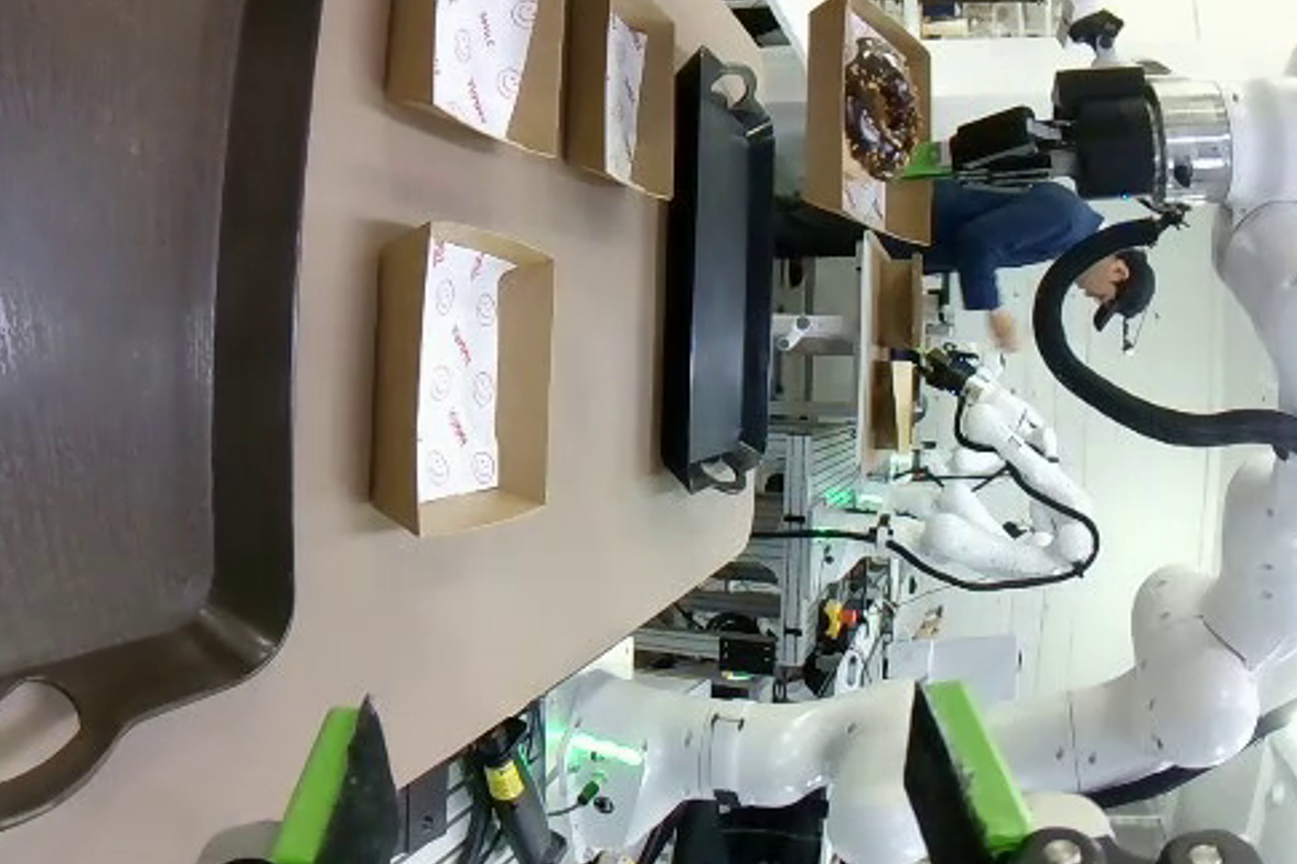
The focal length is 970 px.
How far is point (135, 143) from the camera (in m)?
0.28
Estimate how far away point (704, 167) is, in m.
0.86
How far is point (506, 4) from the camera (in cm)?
51.4
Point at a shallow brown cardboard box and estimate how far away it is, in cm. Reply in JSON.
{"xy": [525, 287], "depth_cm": 53.8}
